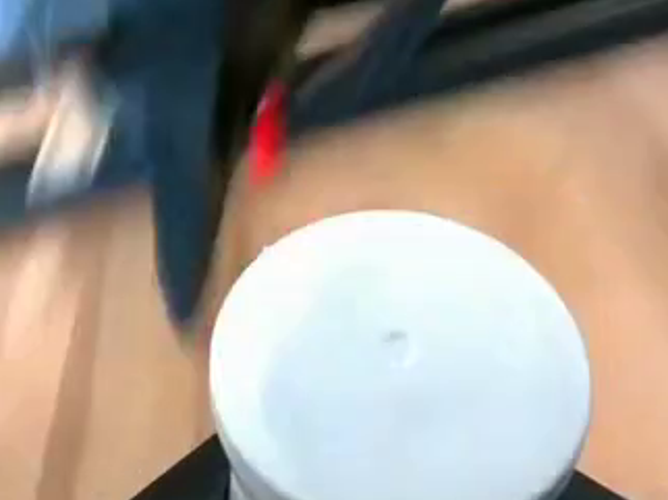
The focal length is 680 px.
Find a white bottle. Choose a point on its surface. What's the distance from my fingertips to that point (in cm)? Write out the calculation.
Where the fingertips would meet: at (358, 457), depth ≈ 11.0 cm
White bottle: at (399, 407), depth ≈ 6.9 cm
Forward = object depth - fingertip depth = 6.9 - 11.0 = -4.1 cm
Right of the fingertips ≈ 0.0 cm
Down from the fingertips ≈ -1.2 cm
Distance = √(forward² + right² + down²) = √((-4.1)² + 0.0² + (-1.2)²) = 4.3 cm
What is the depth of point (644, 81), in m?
0.340
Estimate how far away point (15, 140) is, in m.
0.476
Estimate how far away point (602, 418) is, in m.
0.231
